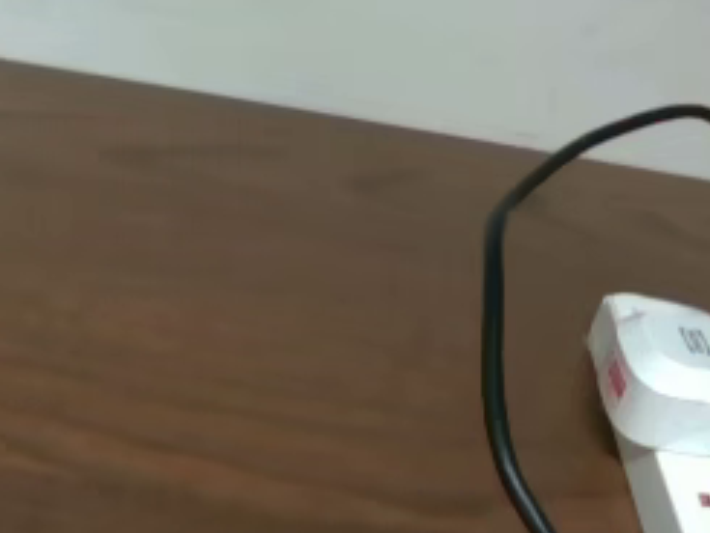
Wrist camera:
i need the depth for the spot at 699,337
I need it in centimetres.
35.6 cm.
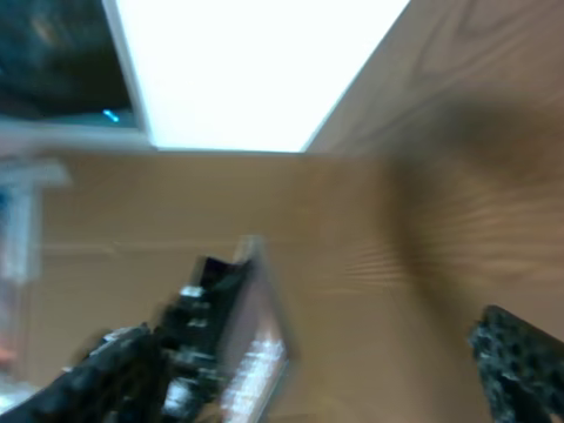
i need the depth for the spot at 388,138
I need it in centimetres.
52.1 cm.
